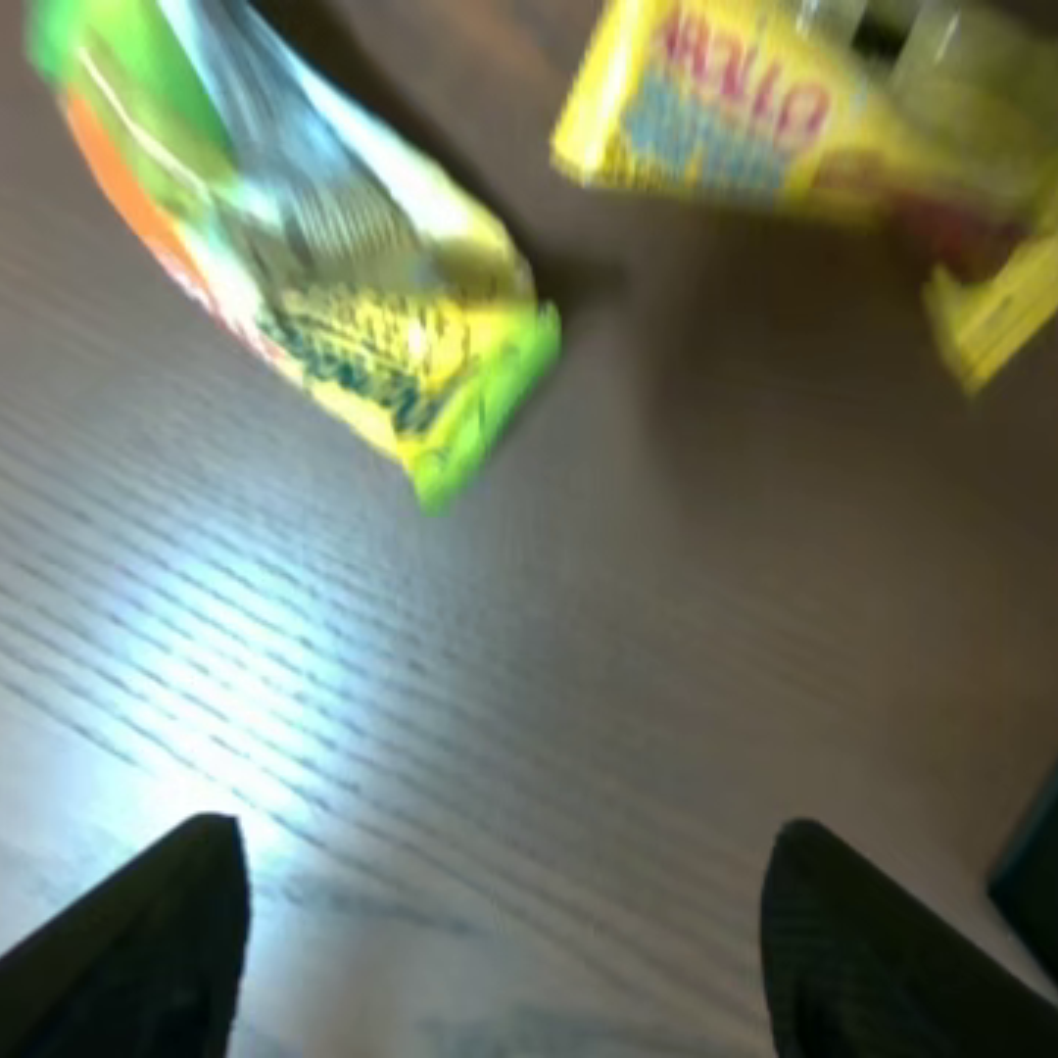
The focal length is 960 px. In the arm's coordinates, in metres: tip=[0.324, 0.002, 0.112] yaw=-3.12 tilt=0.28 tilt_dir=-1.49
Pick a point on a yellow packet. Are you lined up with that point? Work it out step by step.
Yellow packet: pixel (897, 116)
Spot straight below the gripper: (505, 586)
Gap right in the picture ≈ 0.065 m
Gap up in the picture ≈ 0.092 m
Picture right, in the arm's axes = (cos(yaw), sin(yaw)) = (cos(-3.12), sin(-3.12)) = (-1.000, -0.022)
Picture up, in the arm's axes = (-sin(yaw), cos(yaw)) = (0.022, -1.000)
Move = gap right × picture right + gap up × picture up = 0.065 × (-1.000, -0.022) + 0.092 × (0.022, -1.000) = (-0.063, -0.093) m
New position = tip + move = (0.324, 0.002) + (-0.063, -0.093) = (0.261, -0.091) m
Distance to move = √((-0.063)² + (-0.093)²) = 0.112 m
Lined up (within 0.02 m)? 0.112 ≥ 0.02, so no
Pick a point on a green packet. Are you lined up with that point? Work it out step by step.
Green packet: pixel (304, 221)
Spot straight below the gripper: (505, 586)
Gap right in the picture ≈ -0.039 m
Gap up in the picture ≈ 0.076 m
Picture right, in the arm's axes = (cos(yaw), sin(yaw)) = (cos(-3.12), sin(-3.12)) = (-1.000, -0.022)
Picture up, in the arm's axes = (-sin(yaw), cos(yaw)) = (0.022, -1.000)
Move = gap right × picture right + gap up × picture up = -0.039 × (-1.000, -0.022) + 0.076 × (0.022, -1.000) = (0.041, -0.075) m
New position = tip + move = (0.324, 0.002) + (0.041, -0.075) = (0.365, -0.073) m
Distance to move = √(0.041² + (-0.075)²) = 0.085 m
Lined up (within 0.02 m)? 0.085 ≥ 0.02, so no
